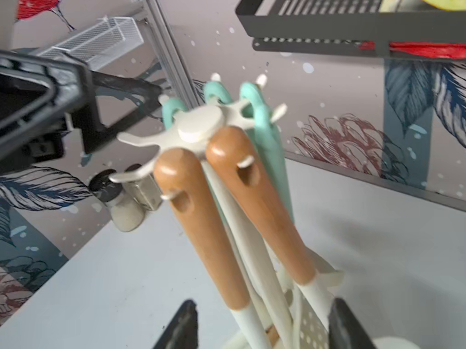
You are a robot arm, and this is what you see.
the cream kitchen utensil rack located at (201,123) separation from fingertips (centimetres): 10
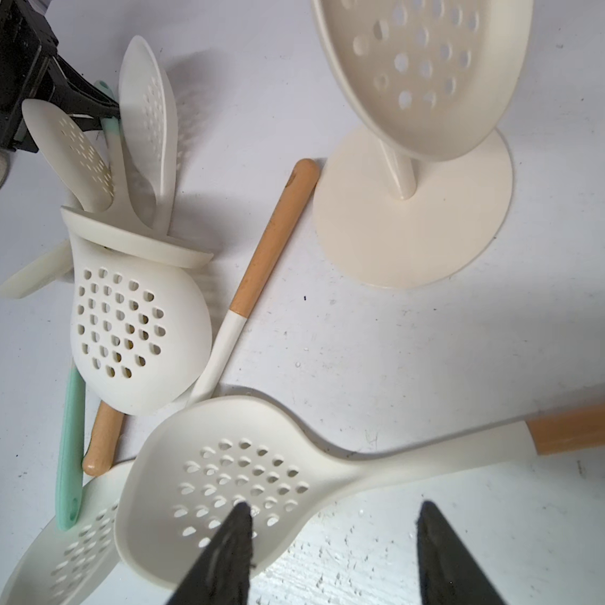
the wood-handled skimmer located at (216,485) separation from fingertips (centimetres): 16
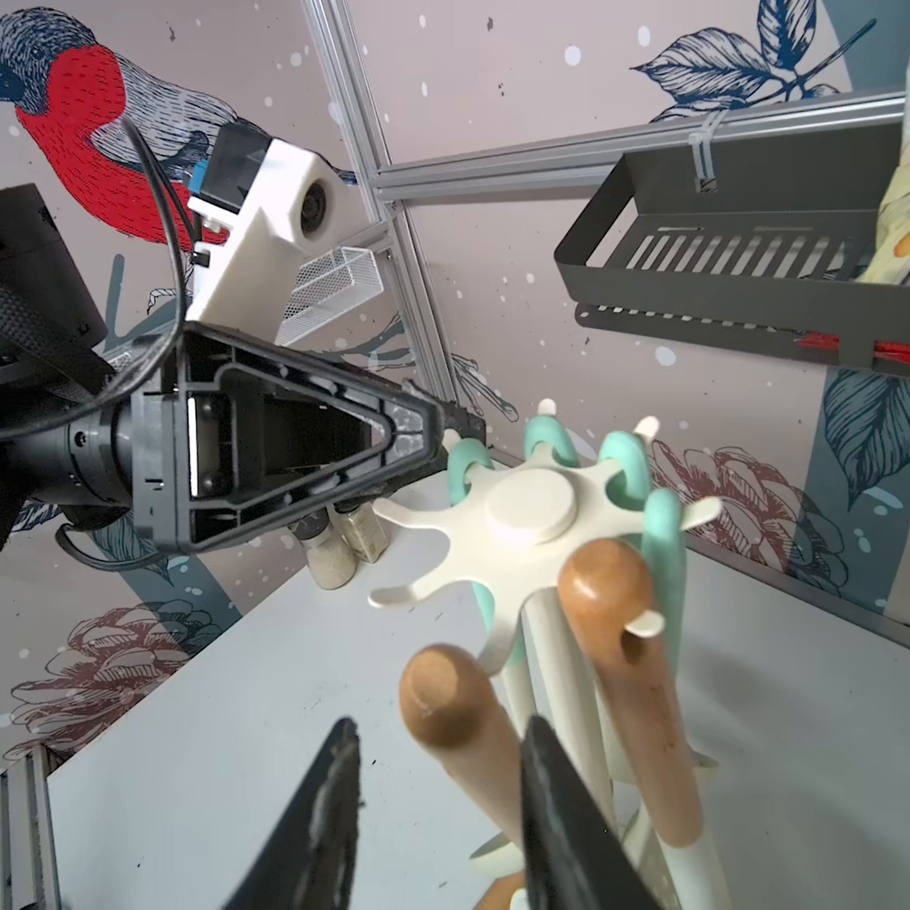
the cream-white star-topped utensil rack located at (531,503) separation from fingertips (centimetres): 7
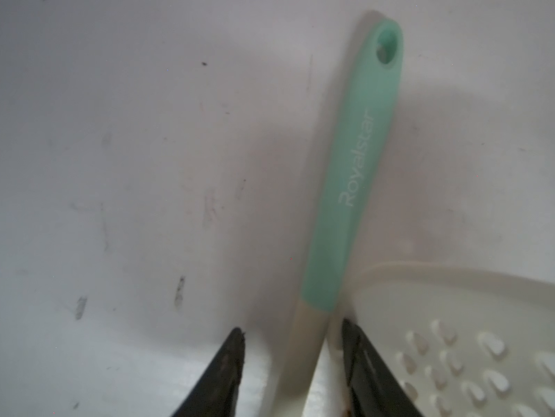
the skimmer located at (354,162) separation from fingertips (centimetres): 7
